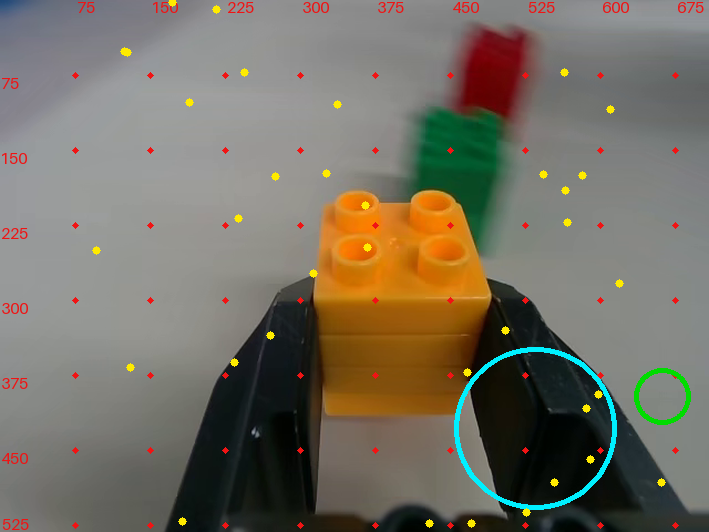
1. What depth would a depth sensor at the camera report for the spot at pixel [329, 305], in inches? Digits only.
3.1
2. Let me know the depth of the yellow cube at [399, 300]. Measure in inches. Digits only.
3.0
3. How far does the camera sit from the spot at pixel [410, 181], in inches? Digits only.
5.9
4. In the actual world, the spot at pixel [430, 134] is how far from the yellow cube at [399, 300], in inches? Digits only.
3.6
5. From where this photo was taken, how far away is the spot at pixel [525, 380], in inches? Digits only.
2.6
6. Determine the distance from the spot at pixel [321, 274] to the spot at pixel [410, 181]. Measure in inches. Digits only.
3.1
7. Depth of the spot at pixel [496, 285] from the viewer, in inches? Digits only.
3.3
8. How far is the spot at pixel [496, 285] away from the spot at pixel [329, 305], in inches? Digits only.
1.3
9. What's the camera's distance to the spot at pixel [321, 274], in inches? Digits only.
3.2
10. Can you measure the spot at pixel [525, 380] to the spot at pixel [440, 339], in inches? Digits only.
0.8
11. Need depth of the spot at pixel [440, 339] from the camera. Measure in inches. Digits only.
3.3
